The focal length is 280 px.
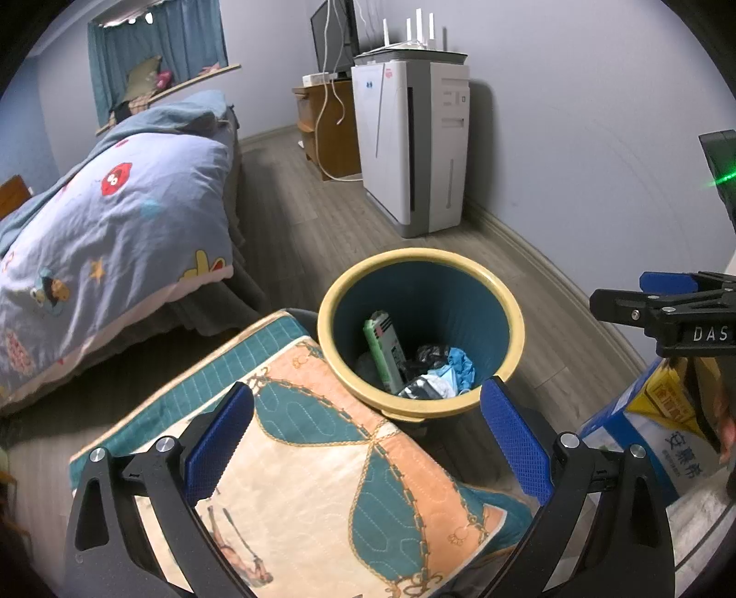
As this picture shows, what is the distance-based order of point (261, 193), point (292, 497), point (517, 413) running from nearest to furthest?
point (517, 413)
point (292, 497)
point (261, 193)

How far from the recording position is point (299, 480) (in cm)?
24.7

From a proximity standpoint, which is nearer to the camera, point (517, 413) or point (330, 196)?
point (517, 413)

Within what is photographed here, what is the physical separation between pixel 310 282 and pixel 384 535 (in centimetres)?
69.1

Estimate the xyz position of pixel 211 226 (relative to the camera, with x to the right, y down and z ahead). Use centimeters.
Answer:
(-23.7, -11.8, 37.0)

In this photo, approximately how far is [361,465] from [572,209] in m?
0.709

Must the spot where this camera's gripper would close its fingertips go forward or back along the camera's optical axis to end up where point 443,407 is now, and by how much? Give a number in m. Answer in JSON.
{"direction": "forward", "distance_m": 0.129}

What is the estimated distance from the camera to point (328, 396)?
0.310m

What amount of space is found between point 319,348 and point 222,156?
1.183 feet

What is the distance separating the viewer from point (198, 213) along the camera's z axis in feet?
1.150

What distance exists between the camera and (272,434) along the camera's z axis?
28.3 centimetres

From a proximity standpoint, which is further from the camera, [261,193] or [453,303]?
[261,193]

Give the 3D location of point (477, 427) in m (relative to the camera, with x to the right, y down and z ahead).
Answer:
(0.211, 0.239, 0.483)

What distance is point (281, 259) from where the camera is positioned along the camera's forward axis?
2.934 ft

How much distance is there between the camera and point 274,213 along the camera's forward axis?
1136 millimetres

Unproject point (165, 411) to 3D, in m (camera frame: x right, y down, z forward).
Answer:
(-0.280, 0.149, 0.297)

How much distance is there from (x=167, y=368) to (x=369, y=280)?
24.30 inches

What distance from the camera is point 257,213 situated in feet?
3.793

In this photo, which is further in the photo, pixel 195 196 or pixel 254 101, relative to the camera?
pixel 254 101

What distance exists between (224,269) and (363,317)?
0.233 m

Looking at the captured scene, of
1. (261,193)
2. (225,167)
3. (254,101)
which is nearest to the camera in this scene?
(225,167)

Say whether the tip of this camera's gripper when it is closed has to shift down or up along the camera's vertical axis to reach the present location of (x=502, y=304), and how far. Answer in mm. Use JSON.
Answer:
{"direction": "up", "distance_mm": 34}

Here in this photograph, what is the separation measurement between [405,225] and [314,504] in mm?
814

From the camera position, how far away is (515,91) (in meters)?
0.517

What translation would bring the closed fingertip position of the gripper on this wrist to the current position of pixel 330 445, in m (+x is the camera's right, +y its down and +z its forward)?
(-0.040, 0.115, 0.141)

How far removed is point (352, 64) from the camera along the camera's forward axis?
0.917 m

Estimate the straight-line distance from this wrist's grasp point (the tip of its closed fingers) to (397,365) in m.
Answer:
0.339
